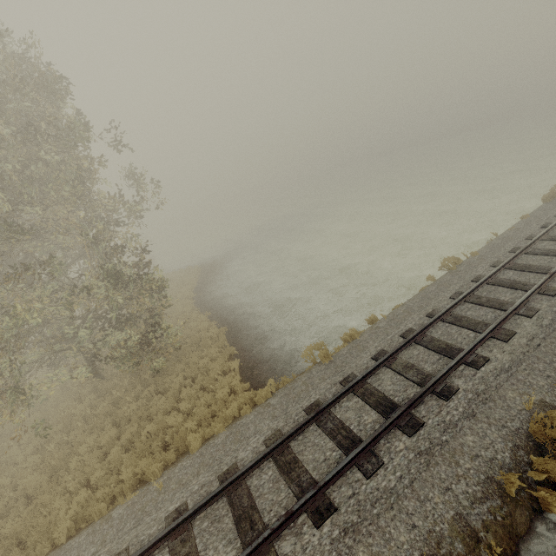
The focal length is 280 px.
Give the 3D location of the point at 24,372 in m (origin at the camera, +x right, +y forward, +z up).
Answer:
(-10.11, 11.10, -3.76)

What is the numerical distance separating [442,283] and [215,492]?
11.1 meters

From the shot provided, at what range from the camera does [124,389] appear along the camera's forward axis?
1246cm

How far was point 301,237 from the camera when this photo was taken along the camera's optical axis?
94.3 feet

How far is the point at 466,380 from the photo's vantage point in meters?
7.33

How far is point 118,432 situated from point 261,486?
7246mm

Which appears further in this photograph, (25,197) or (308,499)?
(25,197)

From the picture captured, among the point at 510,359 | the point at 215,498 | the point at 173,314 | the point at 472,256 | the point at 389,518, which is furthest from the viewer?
the point at 173,314

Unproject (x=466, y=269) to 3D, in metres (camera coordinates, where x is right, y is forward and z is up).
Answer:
(8.30, 12.27, 0.36)

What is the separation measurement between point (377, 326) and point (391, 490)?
5.83 metres

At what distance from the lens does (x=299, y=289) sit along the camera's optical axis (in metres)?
17.8

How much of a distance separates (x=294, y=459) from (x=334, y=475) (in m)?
1.15

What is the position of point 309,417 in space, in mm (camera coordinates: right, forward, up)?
(868, 7613, -3819)

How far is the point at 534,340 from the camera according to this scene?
25.8ft

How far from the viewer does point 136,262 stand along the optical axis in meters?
11.9

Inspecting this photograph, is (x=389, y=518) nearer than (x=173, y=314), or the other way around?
(x=389, y=518)

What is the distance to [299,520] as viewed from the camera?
5738 mm

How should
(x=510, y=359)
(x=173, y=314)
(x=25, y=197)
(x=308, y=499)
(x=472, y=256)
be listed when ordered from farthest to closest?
(x=173, y=314) > (x=472, y=256) > (x=25, y=197) > (x=510, y=359) > (x=308, y=499)

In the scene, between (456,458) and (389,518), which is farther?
(456,458)

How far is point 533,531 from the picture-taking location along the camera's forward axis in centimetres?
509
